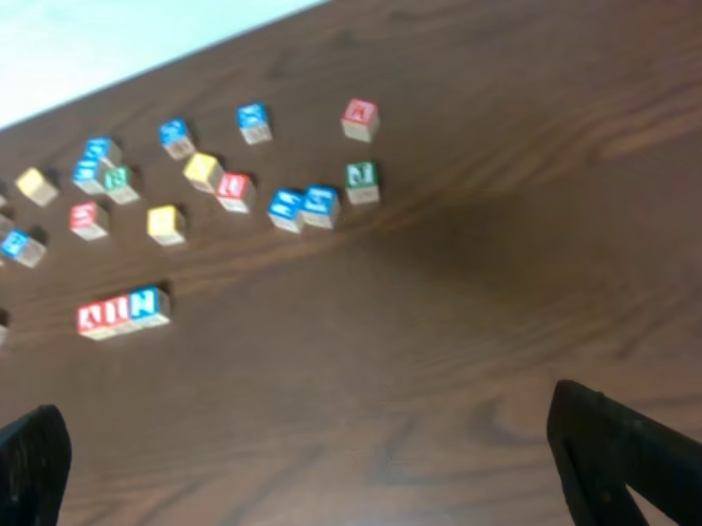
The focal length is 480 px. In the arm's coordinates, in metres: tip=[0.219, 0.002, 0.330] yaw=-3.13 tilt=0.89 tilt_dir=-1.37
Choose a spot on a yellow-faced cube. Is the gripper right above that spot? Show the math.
Yellow-faced cube: pixel (167, 219)
Spot straight below the gripper: (387, 471)
Offset right in the image: about -0.213 m
Offset up in the image: about 0.247 m
Image right, in the arm's axes = (cos(yaw), sin(yaw)) = (cos(-3.13), sin(-3.13)) = (-1.000, -0.012)
Image up, in the arm's axes = (-sin(yaw), cos(yaw)) = (0.012, -1.000)
Move = offset right * image right + offset up * image up = -0.213 * (-1.000, -0.012) + 0.247 * (0.012, -1.000) = (0.216, -0.244) m
Goal = tip + move = (0.219, 0.002) + (0.216, -0.244) = (0.435, -0.242) m
Length of the move = sqrt(0.216^2 + (-0.244)^2) = 0.326 m
Lined up (within 0.02 m)? 0.326 >= 0.02, so no
